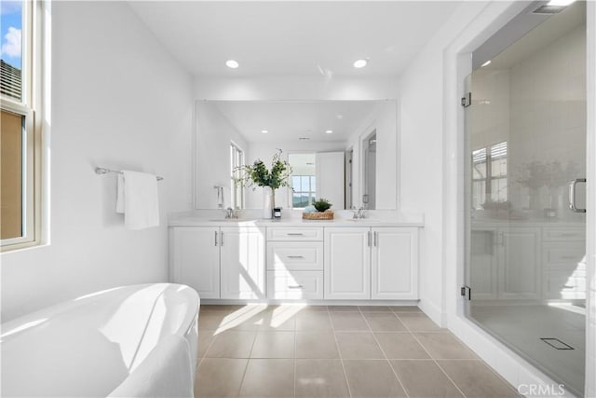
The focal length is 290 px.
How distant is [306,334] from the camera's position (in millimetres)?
2201

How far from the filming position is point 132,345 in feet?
4.30

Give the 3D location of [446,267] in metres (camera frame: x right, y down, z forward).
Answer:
(1.18, 0.55, 2.28)

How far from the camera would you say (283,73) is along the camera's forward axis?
10.2ft

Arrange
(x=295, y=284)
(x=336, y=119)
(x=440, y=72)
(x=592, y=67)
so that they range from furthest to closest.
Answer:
1. (x=336, y=119)
2. (x=295, y=284)
3. (x=440, y=72)
4. (x=592, y=67)

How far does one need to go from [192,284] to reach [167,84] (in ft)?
6.17

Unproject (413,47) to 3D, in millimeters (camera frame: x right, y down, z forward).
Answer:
(1049, -1373, 2598)

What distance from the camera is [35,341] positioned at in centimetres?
108

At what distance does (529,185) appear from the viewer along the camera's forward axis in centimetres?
161

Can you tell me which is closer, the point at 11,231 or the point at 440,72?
the point at 11,231

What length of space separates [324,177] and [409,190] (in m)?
0.90

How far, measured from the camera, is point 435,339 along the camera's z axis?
212 centimetres

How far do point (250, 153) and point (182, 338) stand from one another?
2486 millimetres

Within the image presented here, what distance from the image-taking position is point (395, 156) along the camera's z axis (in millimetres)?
3174

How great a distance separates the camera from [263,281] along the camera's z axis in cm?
275

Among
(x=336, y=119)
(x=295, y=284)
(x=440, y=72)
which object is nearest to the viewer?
(x=440, y=72)

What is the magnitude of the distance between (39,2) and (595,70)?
253cm

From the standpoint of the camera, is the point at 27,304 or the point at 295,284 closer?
the point at 27,304

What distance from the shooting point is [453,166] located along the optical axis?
2176 mm

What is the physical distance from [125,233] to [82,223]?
16.5 inches

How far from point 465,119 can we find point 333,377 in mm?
1978

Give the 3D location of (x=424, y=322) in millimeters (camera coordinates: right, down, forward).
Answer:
(1069, 1042, 2434)

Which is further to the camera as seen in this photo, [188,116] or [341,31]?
[188,116]
